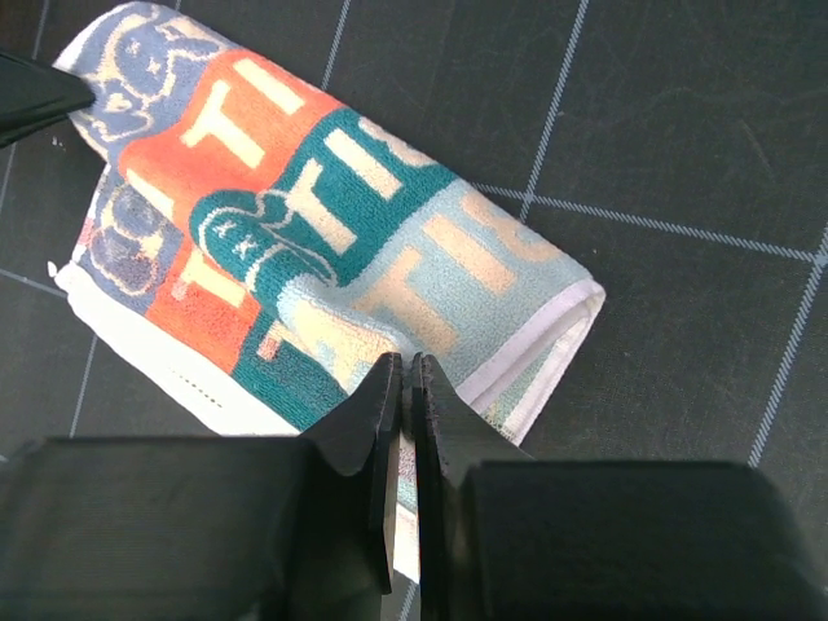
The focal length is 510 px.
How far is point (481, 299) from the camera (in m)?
0.192
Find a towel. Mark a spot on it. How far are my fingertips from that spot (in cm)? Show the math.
Where the fingertips would meet: at (406, 371), depth ≈ 14.9 cm
Towel: at (268, 245), depth ≈ 18.5 cm
Ahead = object depth - fingertip depth = 18.5 - 14.9 = 3.6 cm
Right of the fingertips ≈ -5.1 cm
Down from the fingertips ≈ -4.2 cm
Total distance = √(ahead² + right² + down²) = √(3.6² + (-5.1)² + (-4.2)²) = 7.5 cm
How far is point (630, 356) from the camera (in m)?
0.193
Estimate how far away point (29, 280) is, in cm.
30.5
